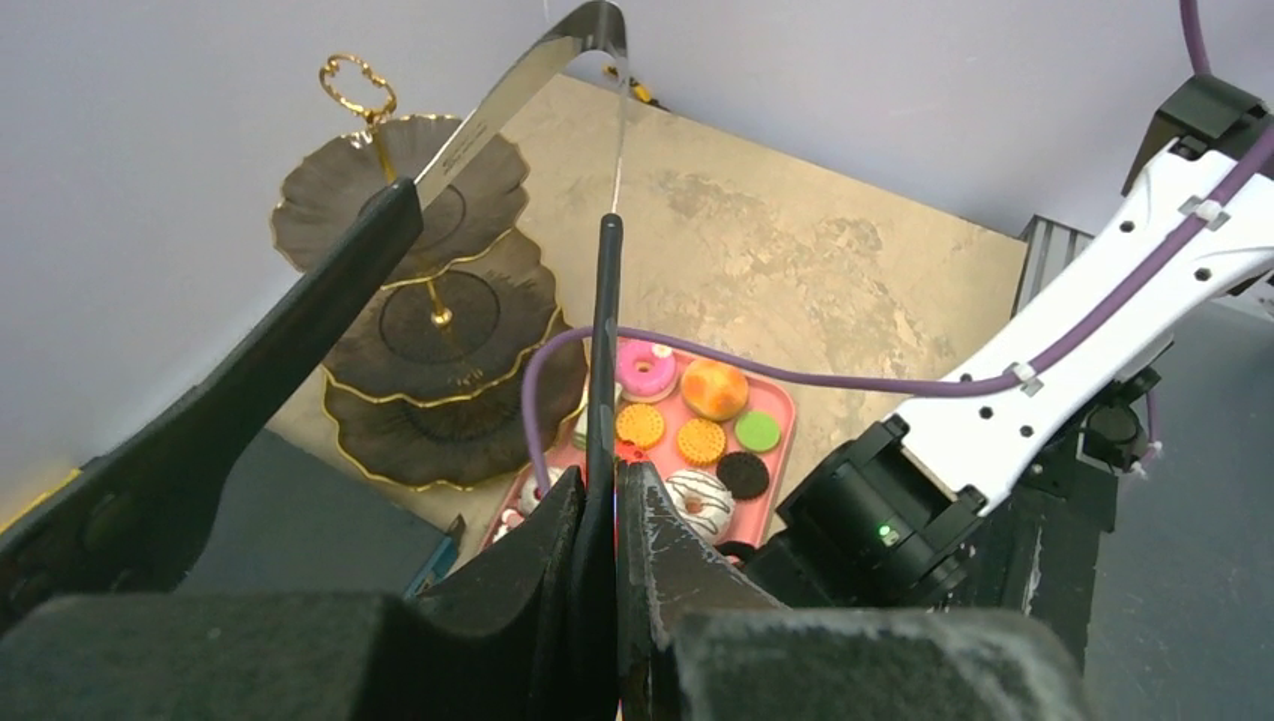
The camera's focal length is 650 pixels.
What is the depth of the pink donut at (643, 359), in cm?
66.1
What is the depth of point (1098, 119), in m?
0.70
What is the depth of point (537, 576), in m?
0.08
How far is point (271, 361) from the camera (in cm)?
14.0
